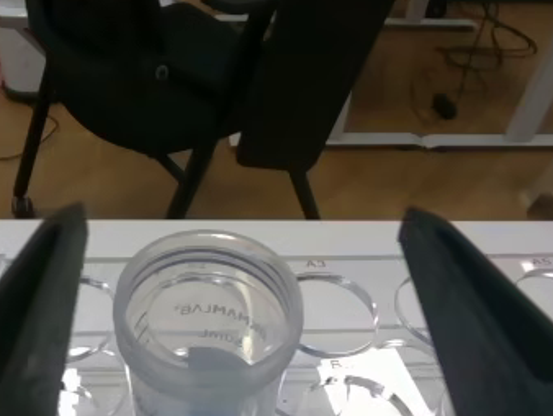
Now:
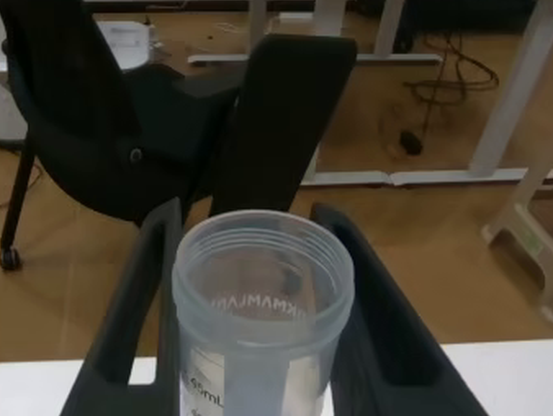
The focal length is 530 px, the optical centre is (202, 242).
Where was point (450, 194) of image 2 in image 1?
[485, 158]
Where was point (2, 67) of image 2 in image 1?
[19, 14]
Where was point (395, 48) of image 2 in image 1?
[427, 12]
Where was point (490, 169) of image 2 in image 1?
[528, 134]
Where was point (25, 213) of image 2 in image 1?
[40, 165]
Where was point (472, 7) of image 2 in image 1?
out of view
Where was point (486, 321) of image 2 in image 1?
hidden
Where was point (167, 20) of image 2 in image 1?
out of view
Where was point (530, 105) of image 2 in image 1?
out of view
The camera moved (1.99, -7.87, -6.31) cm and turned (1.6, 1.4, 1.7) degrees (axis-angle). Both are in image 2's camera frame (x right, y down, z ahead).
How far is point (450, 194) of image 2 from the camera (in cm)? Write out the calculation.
Same point in image 1: (485, 158)
Lens distortion: small
With the camera's turn undone = (485, 158) rotated by (-1.6, -1.4, -1.7) degrees = (465, 166)
Disparity in y = 166 − 194 = -28 px
Pixels from centre = 166 − 242 = -76 px
Depth = (focal length × move down − pixels from centre × move ahead) / disparity = (530 × (-7.87) − (-76) × (-6.31)) / (-28) = (-4171.1 − 479.56) / (-28) = -4650.66 / (-28) = 166.1 cm
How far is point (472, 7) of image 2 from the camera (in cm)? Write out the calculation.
Same point in image 1: out of view, so can't triangulate
Depth by eye ≈ 263.1 cm
